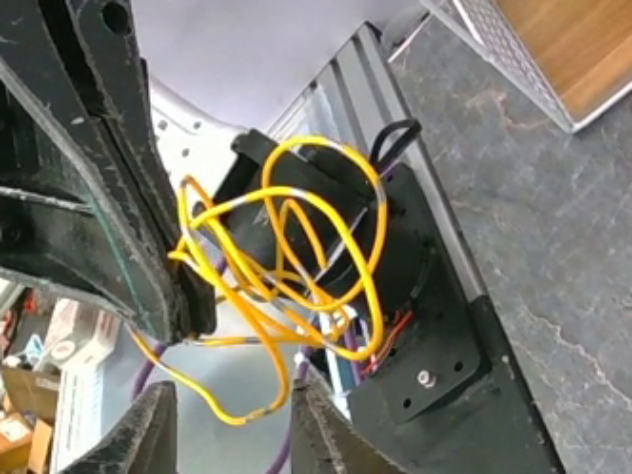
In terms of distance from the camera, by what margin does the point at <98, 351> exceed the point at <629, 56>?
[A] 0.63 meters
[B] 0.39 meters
B
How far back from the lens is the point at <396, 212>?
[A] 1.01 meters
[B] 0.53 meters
B
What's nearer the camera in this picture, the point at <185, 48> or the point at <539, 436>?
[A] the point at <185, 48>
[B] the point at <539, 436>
B
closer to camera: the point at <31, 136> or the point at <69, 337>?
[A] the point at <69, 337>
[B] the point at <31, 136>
B
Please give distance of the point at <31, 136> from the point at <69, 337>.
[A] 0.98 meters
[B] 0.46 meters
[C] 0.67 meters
C
